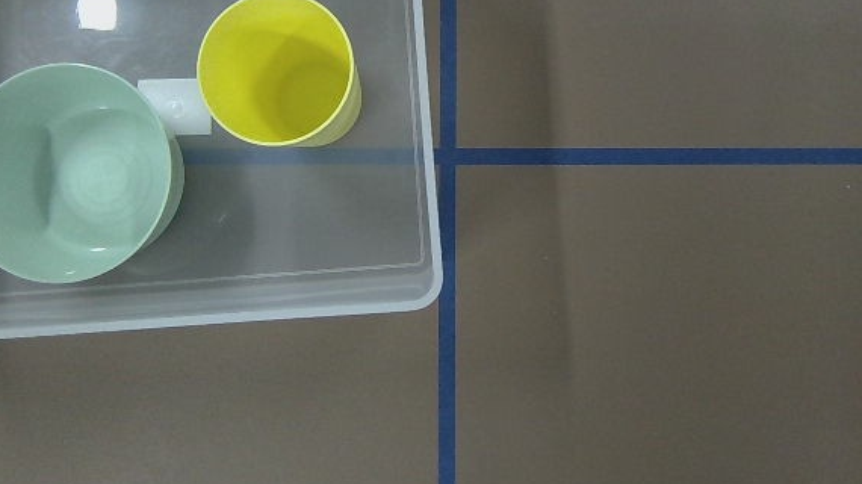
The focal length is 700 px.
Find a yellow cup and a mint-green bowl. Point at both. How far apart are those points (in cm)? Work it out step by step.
Yellow cup: at (275, 70), depth ≈ 41.7 cm
Mint-green bowl: at (77, 170), depth ≈ 42.5 cm
Gap in the image plane ≈ 13.6 cm
Depth gap = 42.5 − 41.7 = 0.8 cm
Distance = √(gap in the image plane² + depth gap²) = √(13.6² + 0.8²) = 13.6 cm
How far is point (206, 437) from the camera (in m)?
0.412
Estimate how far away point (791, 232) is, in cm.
42.0
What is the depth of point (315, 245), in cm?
42.1
